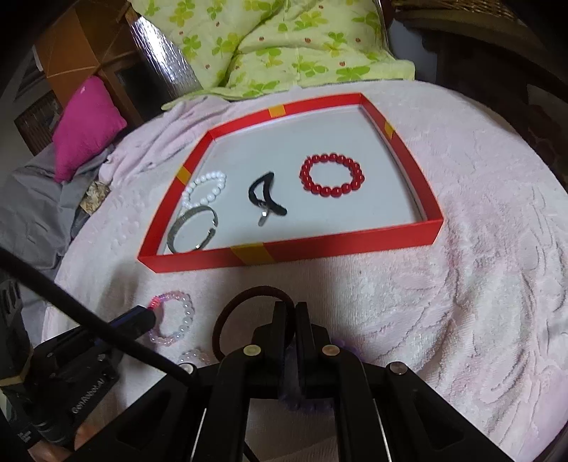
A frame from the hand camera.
Q: Guess how far the spot at pixel (360,192) is from the lens. Give it in m.
A: 0.183
Q: Between the spot at pixel (276,332) and the spot at pixel (119,140), what's closest to the camera?
A: spot at pixel (276,332)
Q: Depth reading at the spot at pixel (433,145)? Give it in m.
A: 0.206
Q: Farther one, the spot at pixel (198,220) or the spot at pixel (364,90)?
A: spot at pixel (364,90)
Q: If I drew a straight line from the spot at pixel (276,332) to the spot at pixel (198,220), how long would it be? Give it in m.
A: 0.172
Q: what is distance of the spot at pixel (296,203) to the camera
Give it in m.
A: 0.195
